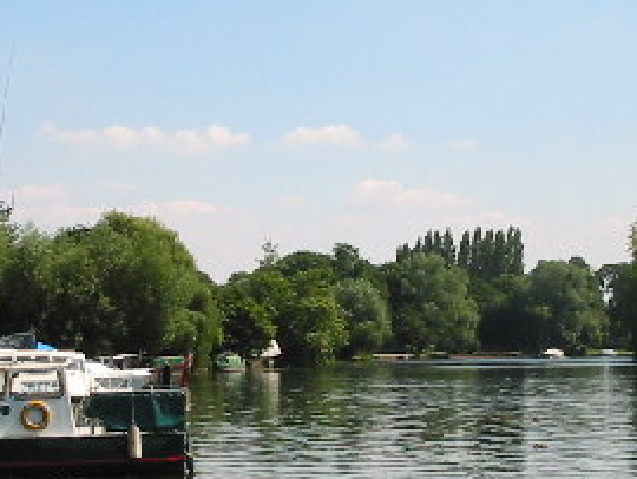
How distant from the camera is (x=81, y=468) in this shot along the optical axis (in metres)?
35.7

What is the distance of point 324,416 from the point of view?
207ft

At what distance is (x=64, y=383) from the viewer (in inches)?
1447

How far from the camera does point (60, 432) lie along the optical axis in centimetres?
3572

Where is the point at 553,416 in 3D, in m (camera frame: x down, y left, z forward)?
(6.89, -9.10, 61.55)

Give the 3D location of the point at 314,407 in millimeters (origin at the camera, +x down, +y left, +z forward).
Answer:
(7623, 165, 71554)

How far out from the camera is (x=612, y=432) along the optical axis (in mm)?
51197

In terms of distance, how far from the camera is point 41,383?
36.7m

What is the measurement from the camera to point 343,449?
44.8 m

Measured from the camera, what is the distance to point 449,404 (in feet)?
238

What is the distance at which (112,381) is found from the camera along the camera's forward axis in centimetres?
5133

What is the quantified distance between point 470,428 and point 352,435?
5.53 meters

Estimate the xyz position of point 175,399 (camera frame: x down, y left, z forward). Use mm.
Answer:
(3787, 3368, 36984)
